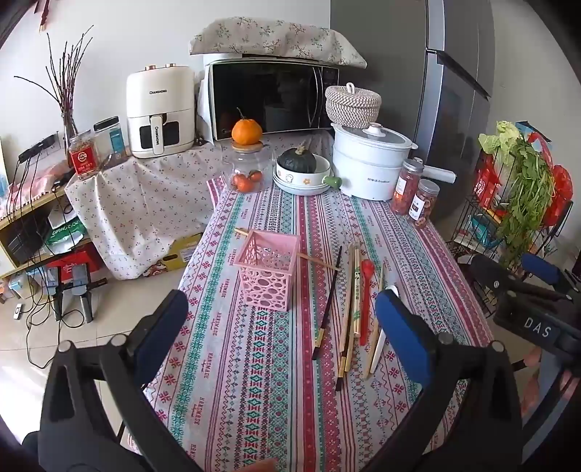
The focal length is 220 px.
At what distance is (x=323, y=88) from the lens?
65.3 cm

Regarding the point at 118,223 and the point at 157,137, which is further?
the point at 118,223

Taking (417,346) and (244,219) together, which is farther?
(244,219)

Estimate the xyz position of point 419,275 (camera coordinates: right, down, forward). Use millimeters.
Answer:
(285, 95, 387)

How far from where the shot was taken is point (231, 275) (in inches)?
15.39

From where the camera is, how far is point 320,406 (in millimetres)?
214

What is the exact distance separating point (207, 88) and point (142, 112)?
20.8cm

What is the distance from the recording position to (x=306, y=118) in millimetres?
720

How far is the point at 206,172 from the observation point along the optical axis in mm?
705

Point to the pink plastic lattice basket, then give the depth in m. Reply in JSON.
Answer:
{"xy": [268, 271], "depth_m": 0.276}

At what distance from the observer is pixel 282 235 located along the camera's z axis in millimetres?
329

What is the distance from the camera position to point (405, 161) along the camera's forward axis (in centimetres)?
48.3

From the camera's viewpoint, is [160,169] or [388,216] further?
[160,169]

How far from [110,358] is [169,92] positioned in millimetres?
696

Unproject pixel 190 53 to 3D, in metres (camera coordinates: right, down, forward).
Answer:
(-0.219, -0.424, 0.386)

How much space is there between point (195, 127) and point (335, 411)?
826 mm

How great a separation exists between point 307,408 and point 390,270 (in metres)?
0.30

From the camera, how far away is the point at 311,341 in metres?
0.29
